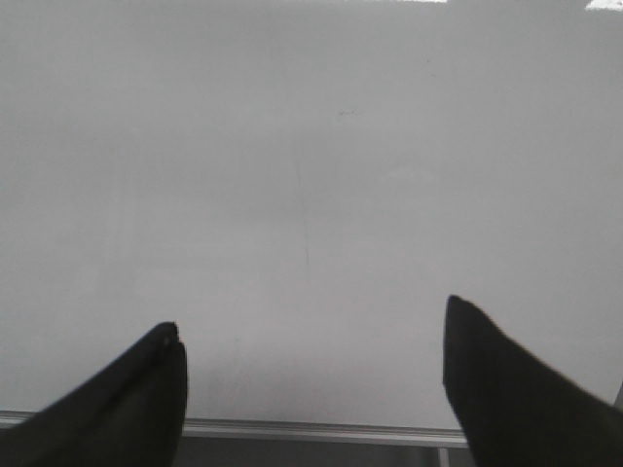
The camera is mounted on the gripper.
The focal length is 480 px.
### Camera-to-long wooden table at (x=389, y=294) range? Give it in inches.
No long wooden table visible.

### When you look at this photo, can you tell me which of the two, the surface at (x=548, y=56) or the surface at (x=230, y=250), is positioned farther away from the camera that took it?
The surface at (x=230, y=250).

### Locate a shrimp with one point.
Not visible.

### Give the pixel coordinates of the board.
(x=291, y=145)

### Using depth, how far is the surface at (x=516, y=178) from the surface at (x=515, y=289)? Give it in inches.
3.1 inches.

